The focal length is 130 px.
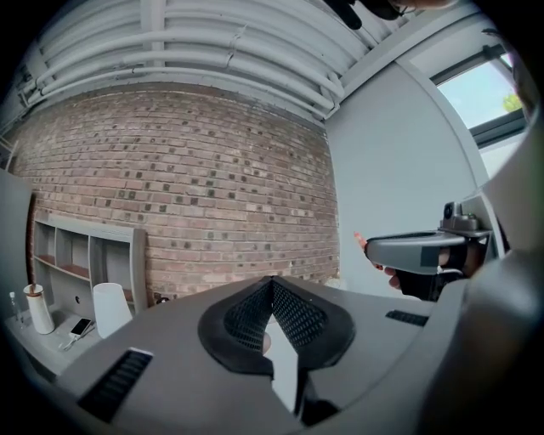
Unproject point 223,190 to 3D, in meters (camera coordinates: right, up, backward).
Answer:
(-0.272, 0.140, -0.706)

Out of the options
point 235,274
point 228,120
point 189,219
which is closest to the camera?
point 189,219

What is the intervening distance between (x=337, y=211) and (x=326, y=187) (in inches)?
9.42

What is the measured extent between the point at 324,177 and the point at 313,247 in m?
0.64

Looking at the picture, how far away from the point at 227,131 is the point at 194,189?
0.47 metres

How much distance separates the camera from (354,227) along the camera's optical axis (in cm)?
96.9

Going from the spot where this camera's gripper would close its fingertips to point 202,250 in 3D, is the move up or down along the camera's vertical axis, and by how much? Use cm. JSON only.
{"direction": "down", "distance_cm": 13.0}

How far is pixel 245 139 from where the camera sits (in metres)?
0.81

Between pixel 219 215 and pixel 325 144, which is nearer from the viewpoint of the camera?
pixel 219 215

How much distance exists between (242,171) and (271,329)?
3.285ft

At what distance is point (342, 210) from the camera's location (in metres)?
1.08

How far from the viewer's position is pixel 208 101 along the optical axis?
0.73 m

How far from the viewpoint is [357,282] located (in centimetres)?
87.6

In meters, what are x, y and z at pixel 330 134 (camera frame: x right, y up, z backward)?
(0.668, 0.904, -1.229)

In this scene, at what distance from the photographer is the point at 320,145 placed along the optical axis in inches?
45.88

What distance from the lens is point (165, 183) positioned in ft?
1.88

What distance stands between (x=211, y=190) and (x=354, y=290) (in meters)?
1.31

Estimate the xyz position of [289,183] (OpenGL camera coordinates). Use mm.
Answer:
(137, 235, -917)

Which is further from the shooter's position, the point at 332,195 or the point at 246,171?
the point at 332,195

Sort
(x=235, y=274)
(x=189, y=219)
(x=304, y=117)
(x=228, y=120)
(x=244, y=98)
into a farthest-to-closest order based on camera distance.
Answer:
(x=304, y=117)
(x=244, y=98)
(x=228, y=120)
(x=235, y=274)
(x=189, y=219)

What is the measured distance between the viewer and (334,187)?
1.15 m

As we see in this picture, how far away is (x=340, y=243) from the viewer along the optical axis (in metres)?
1.07

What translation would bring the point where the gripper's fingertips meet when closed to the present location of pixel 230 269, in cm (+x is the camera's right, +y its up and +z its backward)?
(-22.7, -24.8, -55.0)

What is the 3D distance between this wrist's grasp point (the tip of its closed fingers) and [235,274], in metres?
0.66

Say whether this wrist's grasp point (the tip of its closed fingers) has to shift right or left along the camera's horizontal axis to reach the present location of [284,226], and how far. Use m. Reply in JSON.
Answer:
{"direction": "right", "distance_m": 0.083}

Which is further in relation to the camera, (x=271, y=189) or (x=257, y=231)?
(x=271, y=189)

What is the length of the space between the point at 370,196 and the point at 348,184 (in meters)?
0.24
